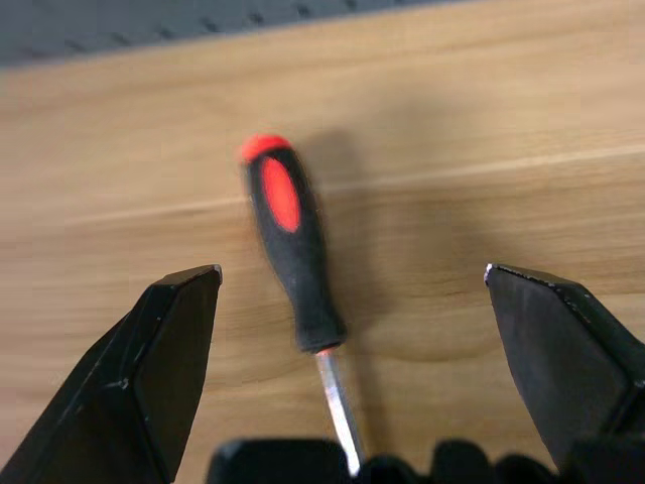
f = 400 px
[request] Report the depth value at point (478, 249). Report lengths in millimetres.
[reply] Looks like 144 millimetres.
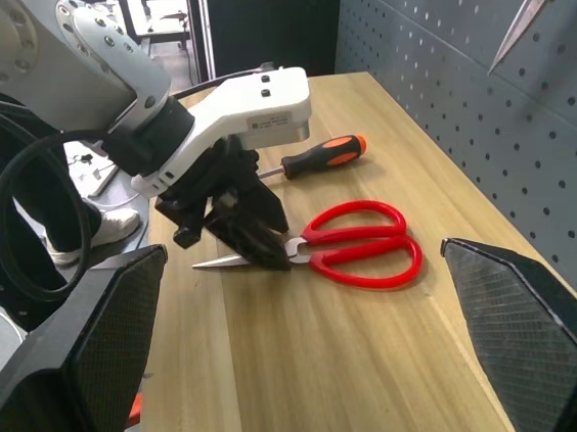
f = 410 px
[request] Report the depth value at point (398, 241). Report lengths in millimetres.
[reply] Looks like 297 millimetres.
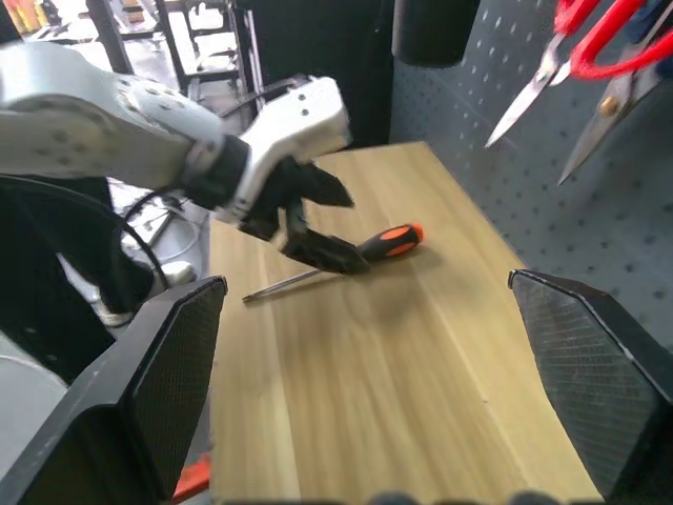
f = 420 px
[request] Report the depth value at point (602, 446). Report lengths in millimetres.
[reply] Looks like 70 millimetres.
